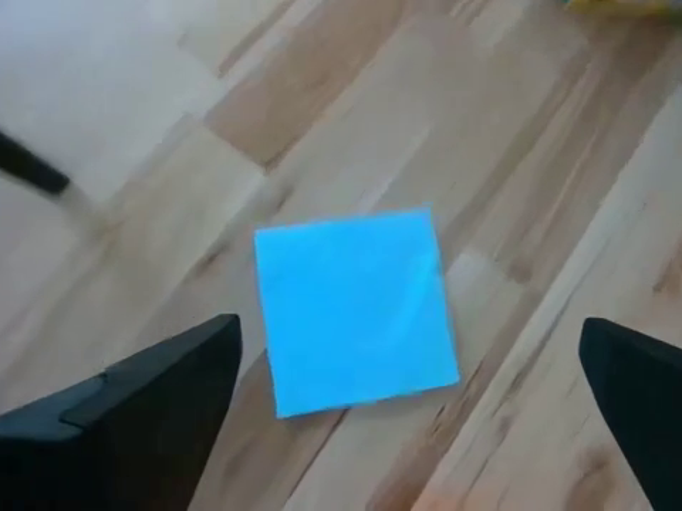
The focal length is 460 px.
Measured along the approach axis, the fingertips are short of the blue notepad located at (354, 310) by 3.0 in.
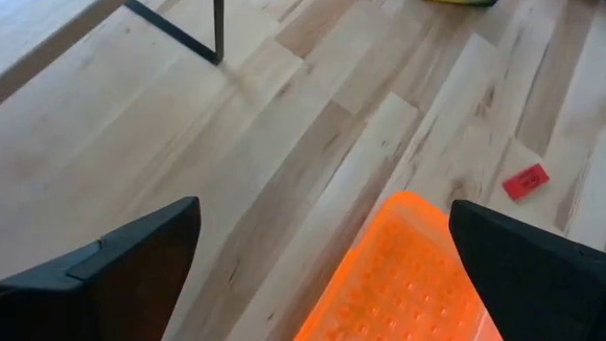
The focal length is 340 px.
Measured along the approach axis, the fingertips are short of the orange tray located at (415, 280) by 5.3 in.
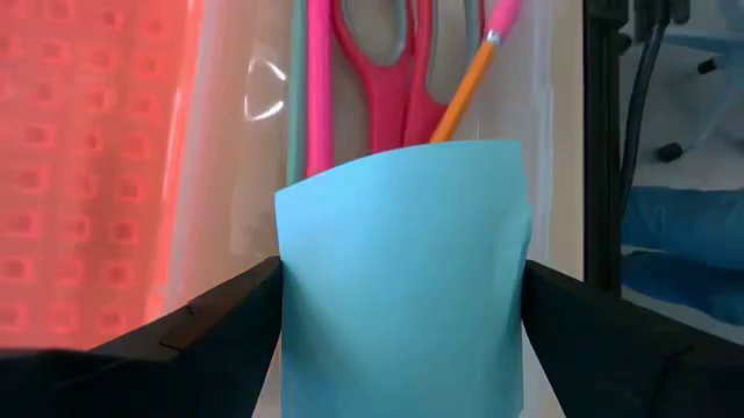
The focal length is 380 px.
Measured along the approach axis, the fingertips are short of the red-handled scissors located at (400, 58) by 3.3 in.
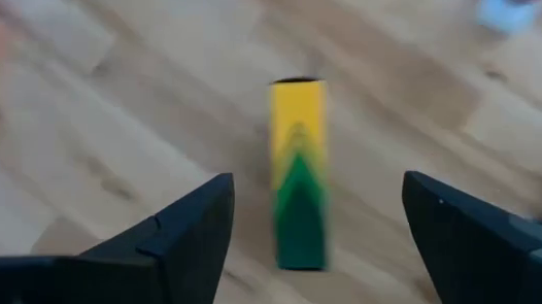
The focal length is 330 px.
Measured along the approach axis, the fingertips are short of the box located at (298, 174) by 2.4 in.
